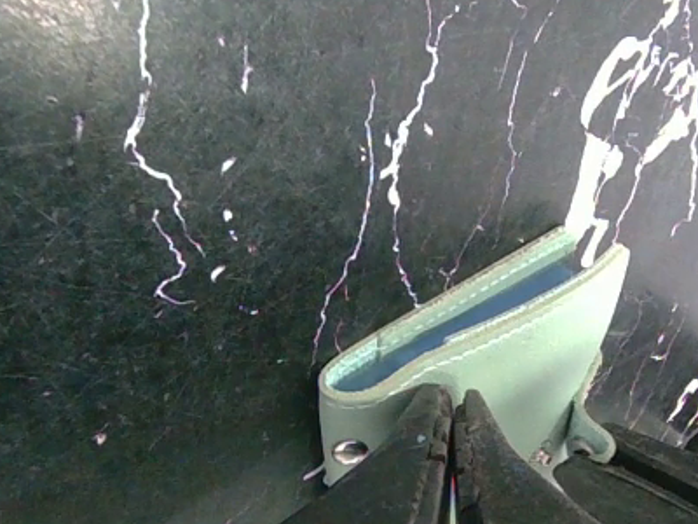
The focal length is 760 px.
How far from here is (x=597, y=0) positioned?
135mm

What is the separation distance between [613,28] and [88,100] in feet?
0.33

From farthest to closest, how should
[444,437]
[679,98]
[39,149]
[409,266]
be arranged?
[679,98]
[409,266]
[444,437]
[39,149]

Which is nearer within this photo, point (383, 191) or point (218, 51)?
point (218, 51)

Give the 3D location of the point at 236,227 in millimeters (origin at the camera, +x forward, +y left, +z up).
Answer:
(110, 15, 5)

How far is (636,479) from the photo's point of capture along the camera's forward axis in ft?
0.59

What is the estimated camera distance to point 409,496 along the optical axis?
0.277 ft

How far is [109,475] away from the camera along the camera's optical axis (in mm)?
119

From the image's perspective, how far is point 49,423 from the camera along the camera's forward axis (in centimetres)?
10.7

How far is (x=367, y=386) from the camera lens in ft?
0.48

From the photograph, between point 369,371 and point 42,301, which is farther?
point 369,371

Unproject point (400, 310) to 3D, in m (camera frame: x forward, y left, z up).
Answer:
(0.145, -0.010, -0.009)

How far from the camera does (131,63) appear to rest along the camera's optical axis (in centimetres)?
8.9

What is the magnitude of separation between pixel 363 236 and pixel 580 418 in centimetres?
8.6

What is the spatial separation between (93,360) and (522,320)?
8.0 centimetres

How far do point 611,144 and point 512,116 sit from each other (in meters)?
0.04

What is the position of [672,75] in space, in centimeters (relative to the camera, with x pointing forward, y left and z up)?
(16.7, -7.4, 4.3)

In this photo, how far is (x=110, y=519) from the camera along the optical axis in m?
0.12

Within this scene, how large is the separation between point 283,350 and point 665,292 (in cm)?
15.6

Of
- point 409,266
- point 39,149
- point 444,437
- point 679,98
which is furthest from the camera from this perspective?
point 679,98

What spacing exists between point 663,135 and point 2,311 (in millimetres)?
150

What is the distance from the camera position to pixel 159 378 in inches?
4.53

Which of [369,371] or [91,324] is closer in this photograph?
[91,324]
